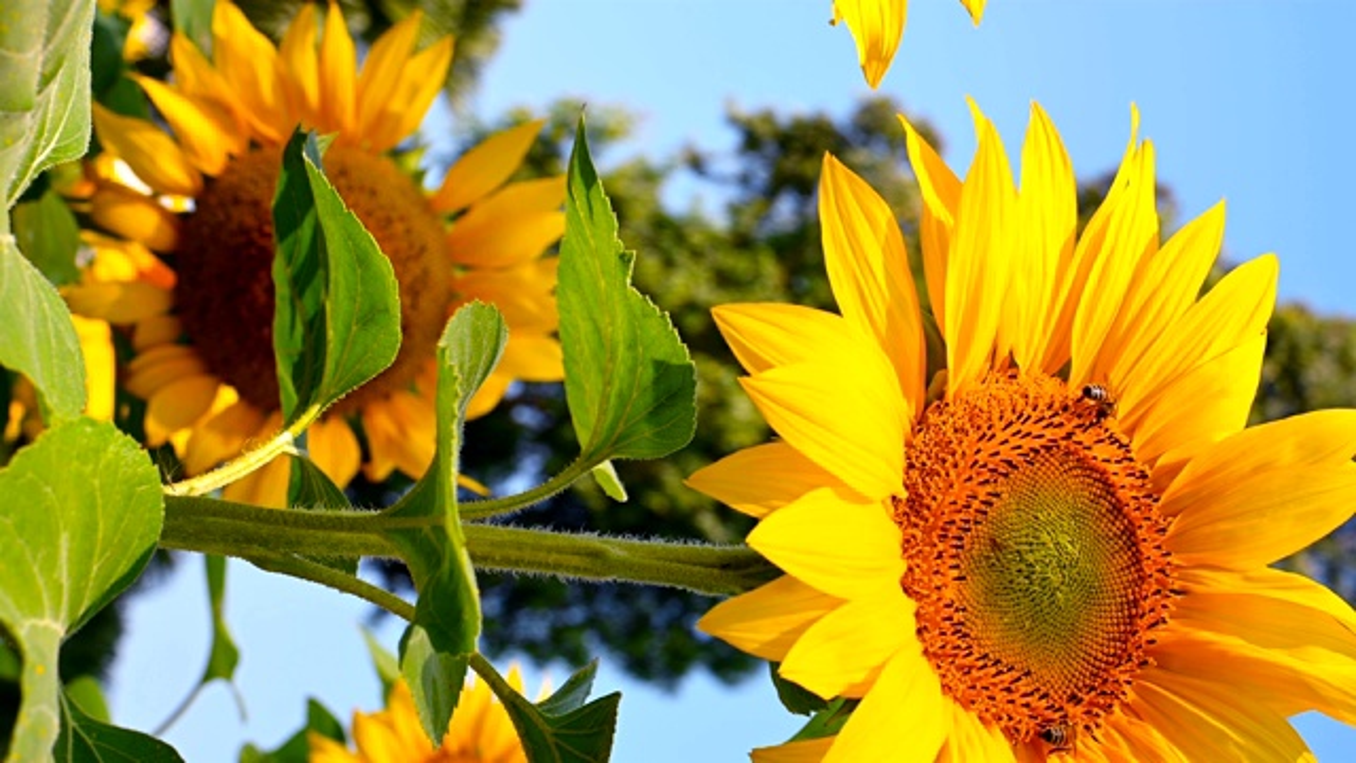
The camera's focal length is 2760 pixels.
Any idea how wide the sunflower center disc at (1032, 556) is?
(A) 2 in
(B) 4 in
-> B
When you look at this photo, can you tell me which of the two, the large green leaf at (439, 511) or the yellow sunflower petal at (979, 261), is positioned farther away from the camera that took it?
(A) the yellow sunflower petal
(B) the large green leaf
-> A
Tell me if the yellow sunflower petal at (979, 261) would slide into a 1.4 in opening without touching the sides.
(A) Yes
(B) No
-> A
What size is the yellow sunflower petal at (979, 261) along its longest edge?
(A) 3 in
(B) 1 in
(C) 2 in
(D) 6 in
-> A
